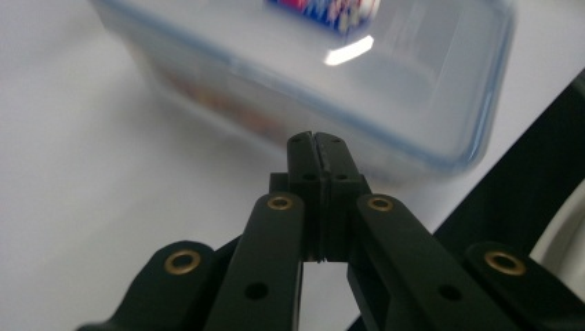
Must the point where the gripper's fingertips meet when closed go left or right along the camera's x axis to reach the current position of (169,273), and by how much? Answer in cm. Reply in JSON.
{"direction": "left", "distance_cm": 2.9}

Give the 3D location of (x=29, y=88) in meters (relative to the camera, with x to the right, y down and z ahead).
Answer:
(-0.152, -0.045, 0.172)

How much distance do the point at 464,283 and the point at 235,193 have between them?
130 mm

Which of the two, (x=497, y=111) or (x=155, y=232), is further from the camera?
(x=497, y=111)

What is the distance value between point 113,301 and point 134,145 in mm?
81

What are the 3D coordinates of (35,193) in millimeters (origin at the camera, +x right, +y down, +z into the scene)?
(-133, 15, 154)

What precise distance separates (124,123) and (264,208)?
136 millimetres

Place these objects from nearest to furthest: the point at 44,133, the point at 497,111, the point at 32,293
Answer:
the point at 32,293 < the point at 44,133 < the point at 497,111

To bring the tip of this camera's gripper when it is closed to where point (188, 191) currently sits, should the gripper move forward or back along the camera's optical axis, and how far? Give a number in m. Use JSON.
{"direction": "forward", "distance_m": 0.056}

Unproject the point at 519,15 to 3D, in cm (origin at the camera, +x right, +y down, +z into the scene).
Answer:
(19.3, -12.7, 25.2)

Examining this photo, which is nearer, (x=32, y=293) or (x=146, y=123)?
(x=32, y=293)

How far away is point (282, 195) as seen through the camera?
0.083m

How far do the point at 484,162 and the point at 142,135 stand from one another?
21.6cm

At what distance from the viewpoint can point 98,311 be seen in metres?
0.140

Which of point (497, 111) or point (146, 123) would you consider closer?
point (146, 123)

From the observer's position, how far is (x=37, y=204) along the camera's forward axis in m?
0.152

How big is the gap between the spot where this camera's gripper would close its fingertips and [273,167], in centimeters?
7.2

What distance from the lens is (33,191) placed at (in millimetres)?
154

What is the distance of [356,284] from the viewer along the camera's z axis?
0.079 m

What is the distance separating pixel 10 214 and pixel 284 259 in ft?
0.545

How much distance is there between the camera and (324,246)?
0.289 feet

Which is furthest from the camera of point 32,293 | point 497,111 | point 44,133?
point 497,111

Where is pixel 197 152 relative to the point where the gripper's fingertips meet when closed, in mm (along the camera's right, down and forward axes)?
(-59, -3, 65)

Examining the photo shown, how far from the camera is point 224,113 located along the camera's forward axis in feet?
0.595

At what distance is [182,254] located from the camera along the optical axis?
0.063m

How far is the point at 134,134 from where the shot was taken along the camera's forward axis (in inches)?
6.74

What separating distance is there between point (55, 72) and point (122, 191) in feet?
0.288
